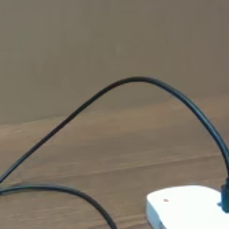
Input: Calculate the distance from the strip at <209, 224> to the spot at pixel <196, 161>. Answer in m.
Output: Close to 0.187m.
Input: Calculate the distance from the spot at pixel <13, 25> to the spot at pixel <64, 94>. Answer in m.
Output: Close to 0.121m.
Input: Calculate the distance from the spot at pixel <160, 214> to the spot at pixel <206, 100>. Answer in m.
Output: Close to 0.329m.
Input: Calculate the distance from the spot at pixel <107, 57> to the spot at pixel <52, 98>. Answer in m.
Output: Close to 0.091m.
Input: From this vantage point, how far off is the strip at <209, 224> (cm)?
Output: Roughly 32.5cm.
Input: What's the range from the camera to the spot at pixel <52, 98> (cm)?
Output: 62.4cm from the camera.
